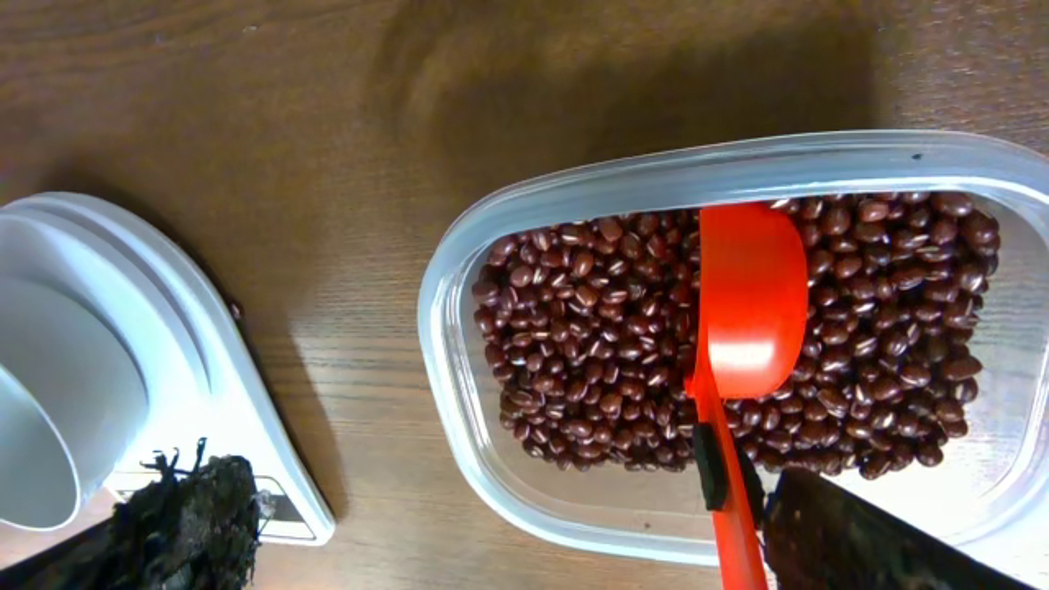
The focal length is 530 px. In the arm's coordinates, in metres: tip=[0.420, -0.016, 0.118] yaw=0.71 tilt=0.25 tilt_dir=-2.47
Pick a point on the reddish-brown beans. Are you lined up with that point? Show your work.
Reddish-brown beans: pixel (572, 343)
Spot straight below the gripper: (583, 312)
Error right in the image ≈ -0.003 m
Error up in the image ≈ -0.009 m
Image right, in the arm's axes = (cos(yaw), sin(yaw)) = (cos(0.71), sin(0.71)) = (0.758, 0.652)
Image up, in the arm's axes = (-sin(yaw), cos(yaw)) = (-0.652, 0.758)
Move = error right × image right + error up × image up = -0.003 × (0.758, 0.652) + (-0.009) × (-0.652, 0.758) = (0.004, -0.009) m
New position = tip + move = (0.420, -0.016) + (0.004, -0.009) = (0.424, -0.025) m
Distance to move = √(0.004² + (-0.009)²) = 0.010 m
Lined up (within 0.02 m)? 0.010 < 0.02, so yes
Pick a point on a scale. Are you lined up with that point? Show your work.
Scale: pixel (230, 394)
Spot straight below the gripper: (583, 312)
Error right in the image ≈ -0.176 m
Error up in the image ≈ -0.081 m
Image right, in the arm's axes = (cos(yaw), sin(yaw)) = (cos(0.71), sin(0.71)) = (0.758, 0.652)
Image up, in the arm's axes = (-sin(yaw), cos(yaw)) = (-0.652, 0.758)
Move = error right × image right + error up × image up = -0.176 × (0.758, 0.652) + (-0.081) × (-0.652, 0.758) = (-0.081, -0.176) m
New position = tip + move = (0.420, -0.016) + (-0.081, -0.176) = (0.339, -0.192) m
Distance to move = √((-0.081)² + (-0.176)²) = 0.194 m
Lined up (within 0.02 m)? 0.194 ≥ 0.02, so no
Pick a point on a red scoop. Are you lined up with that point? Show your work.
Red scoop: pixel (746, 312)
Spot straight below the gripper: (583, 312)
Error right in the image ≈ 0.042 m
Error up in the image ≈ 0.014 m
Image right, in the arm's axes = (cos(yaw), sin(yaw)) = (cos(0.71), sin(0.71)) = (0.758, 0.652)
Image up, in the arm's axes = (-sin(yaw), cos(yaw)) = (-0.652, 0.758)
Move = error right × image right + error up × image up = 0.042 × (0.758, 0.652) + 0.014 × (-0.652, 0.758) = (0.023, 0.038) m
New position = tip + move = (0.420, -0.016) + (0.023, 0.038) = (0.443, 0.022) m
Distance to move = √(0.023² + 0.038²) = 0.044 m
Lined up (within 0.02 m)? 0.044 ≥ 0.02, so no
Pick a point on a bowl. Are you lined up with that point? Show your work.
Bowl: pixel (48, 377)
Spot straight below the gripper: (583, 312)
Error right in the image ≈ -0.205 m
Error up in the image ≈ -0.043 m
Image right, in the arm's axes = (cos(yaw), sin(yaw)) = (cos(0.71), sin(0.71)) = (0.758, 0.652)
Image up, in the arm's axes = (-sin(yaw), cos(yaw)) = (-0.652, 0.758)
Move = error right × image right + error up × image up = -0.205 × (0.758, 0.652) + (-0.043) × (-0.652, 0.758) = (-0.127, -0.166) m
New position = tip + move = (0.420, -0.016) + (-0.127, -0.166) = (0.293, -0.182) m
Distance to move = √((-0.127)² + (-0.166)²) = 0.209 m
Lined up (within 0.02 m)? 0.209 ≥ 0.02, so no
